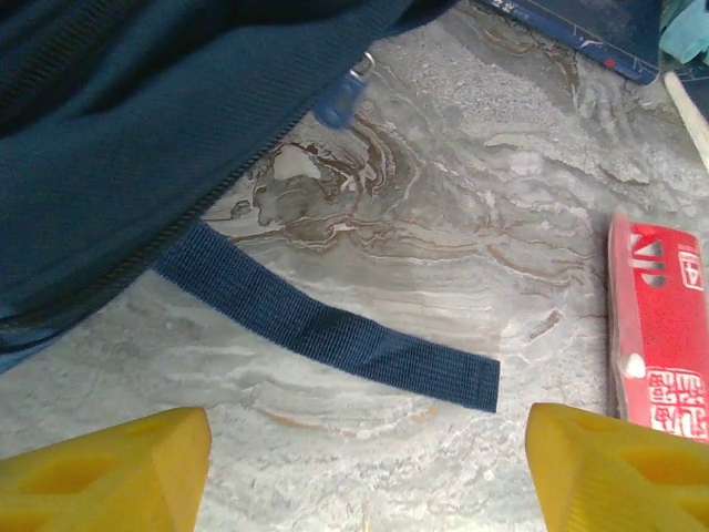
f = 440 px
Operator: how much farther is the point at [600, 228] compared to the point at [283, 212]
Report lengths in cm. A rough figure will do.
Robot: 6 centimeters
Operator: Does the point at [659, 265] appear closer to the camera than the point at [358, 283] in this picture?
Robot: no
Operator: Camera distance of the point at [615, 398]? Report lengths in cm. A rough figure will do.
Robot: 22 centimeters
